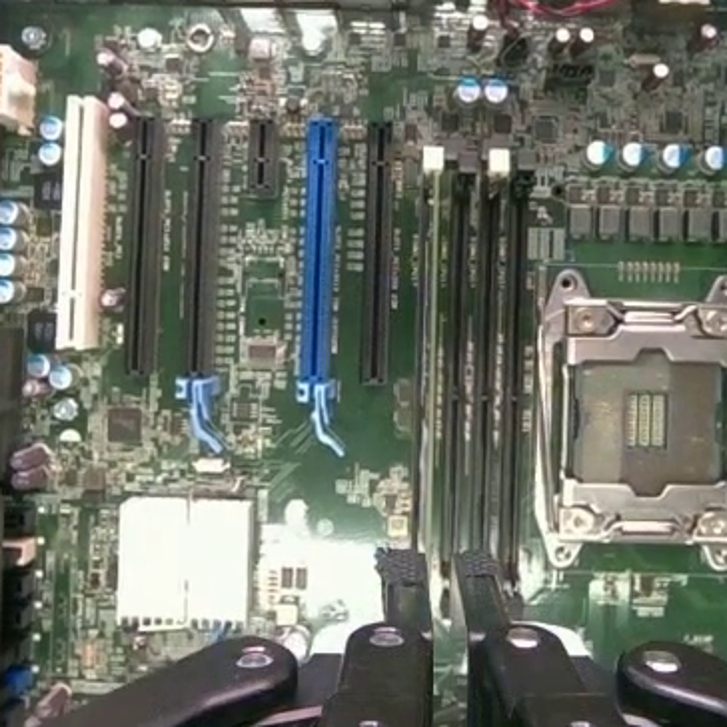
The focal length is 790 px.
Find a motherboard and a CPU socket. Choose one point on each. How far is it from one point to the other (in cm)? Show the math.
Motherboard: at (448, 282), depth: about 28.0 cm
CPU socket: at (648, 438), depth: about 27.7 cm
Offset across the image: about 8.9 cm
Depth offset = 28.0 - 27.7 = 0.3 cm
Straight-line distance = sqrt(offset across the image^2 + depth offset^2) = sqrt(8.9^2 + 0.3^2) = 8.9 cm
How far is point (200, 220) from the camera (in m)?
0.278
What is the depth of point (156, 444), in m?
0.280
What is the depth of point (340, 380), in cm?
28.0
